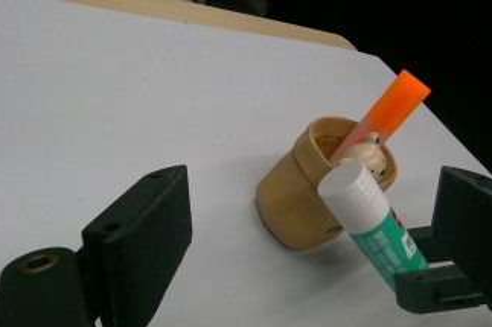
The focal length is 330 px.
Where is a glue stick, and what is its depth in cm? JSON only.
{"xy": [352, 195], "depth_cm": 15.1}
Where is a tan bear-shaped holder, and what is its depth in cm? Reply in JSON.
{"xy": [299, 219], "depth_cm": 22.6}
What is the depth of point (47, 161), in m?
0.205
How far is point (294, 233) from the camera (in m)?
0.230
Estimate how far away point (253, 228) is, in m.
0.245
